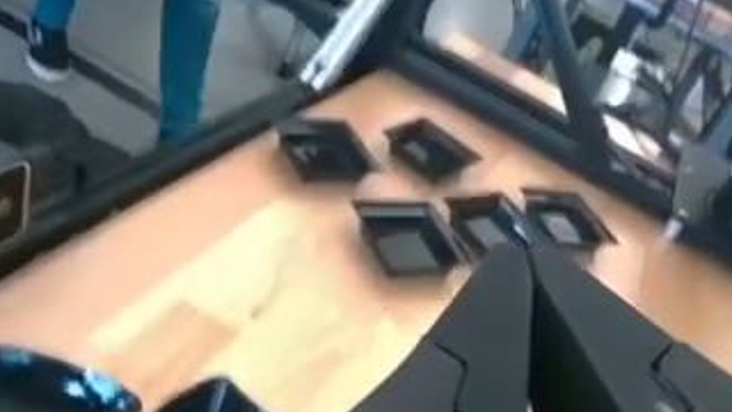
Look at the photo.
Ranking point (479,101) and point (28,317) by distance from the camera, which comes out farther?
Point (479,101)
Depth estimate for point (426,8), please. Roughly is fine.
Roughly 0.64 m
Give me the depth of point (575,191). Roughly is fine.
Roughly 0.61 m
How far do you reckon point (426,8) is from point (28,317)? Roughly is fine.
Roughly 0.42 m
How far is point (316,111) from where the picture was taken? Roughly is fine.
Roughly 0.57 m
